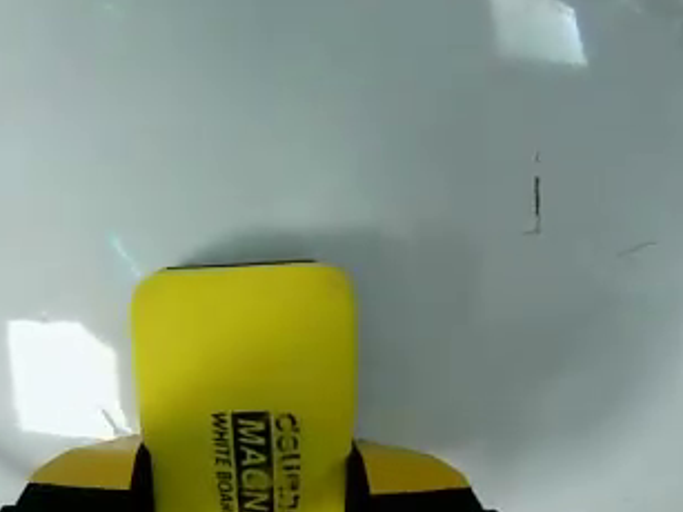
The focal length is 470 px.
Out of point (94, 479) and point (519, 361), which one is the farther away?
point (519, 361)

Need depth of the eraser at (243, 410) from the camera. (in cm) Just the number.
9.1

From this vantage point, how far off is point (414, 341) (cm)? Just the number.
13.0

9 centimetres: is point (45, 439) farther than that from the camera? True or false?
true

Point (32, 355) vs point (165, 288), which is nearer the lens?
point (165, 288)

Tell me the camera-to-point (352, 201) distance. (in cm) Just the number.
12.8

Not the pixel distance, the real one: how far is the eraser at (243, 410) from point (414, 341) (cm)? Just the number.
5.7

